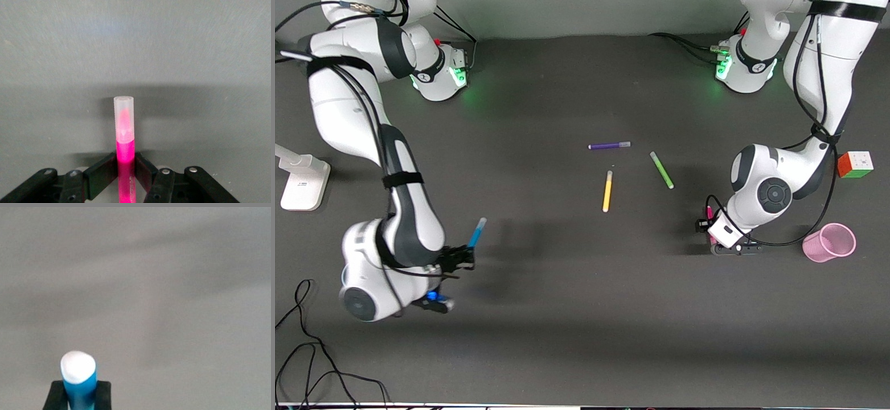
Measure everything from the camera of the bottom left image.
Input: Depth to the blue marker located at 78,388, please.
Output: 14.3 cm
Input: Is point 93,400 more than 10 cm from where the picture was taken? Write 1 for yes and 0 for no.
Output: 1
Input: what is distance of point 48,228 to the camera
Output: 20.9 cm
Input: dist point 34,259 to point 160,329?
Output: 12.3 cm
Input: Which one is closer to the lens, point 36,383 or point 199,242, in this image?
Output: Point 199,242
